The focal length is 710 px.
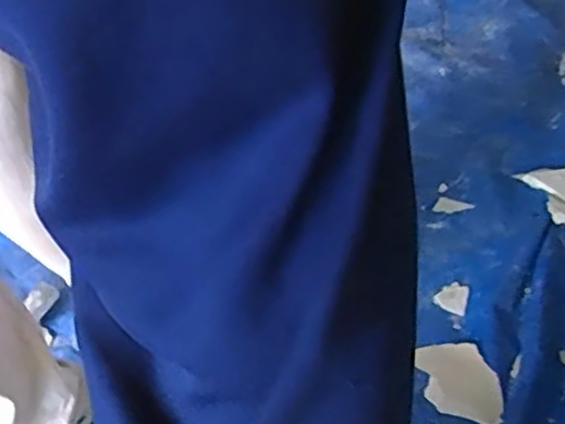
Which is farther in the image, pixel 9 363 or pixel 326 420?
pixel 9 363

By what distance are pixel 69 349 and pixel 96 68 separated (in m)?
1.089

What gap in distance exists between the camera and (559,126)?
1390 millimetres

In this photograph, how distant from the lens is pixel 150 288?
17.4 cm

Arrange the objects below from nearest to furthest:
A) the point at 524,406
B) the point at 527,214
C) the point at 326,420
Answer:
1. the point at 326,420
2. the point at 524,406
3. the point at 527,214

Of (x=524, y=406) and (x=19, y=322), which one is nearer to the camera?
(x=19, y=322)

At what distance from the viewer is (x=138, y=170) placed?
14.5cm

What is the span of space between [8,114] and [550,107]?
1194 mm

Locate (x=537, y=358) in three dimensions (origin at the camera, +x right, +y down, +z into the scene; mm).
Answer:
(405, 232, 1127)

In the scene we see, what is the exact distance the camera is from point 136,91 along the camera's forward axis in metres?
0.131

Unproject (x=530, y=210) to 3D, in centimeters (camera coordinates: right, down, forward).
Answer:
(45.2, -0.2, 129.8)

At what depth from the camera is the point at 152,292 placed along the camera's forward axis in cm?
17.4

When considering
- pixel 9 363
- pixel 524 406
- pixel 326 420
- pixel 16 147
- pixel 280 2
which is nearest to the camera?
pixel 280 2

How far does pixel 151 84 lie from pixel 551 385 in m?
1.109

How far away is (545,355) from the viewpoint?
113.1cm

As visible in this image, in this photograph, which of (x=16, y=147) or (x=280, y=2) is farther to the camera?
(x=16, y=147)

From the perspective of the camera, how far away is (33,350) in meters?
0.892

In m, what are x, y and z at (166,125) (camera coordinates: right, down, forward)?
(-0.022, -0.016, 0.137)

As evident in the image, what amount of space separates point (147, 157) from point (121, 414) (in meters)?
0.097

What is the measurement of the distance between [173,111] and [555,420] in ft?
3.566

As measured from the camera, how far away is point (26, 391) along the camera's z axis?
890mm

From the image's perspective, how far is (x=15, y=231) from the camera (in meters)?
0.617
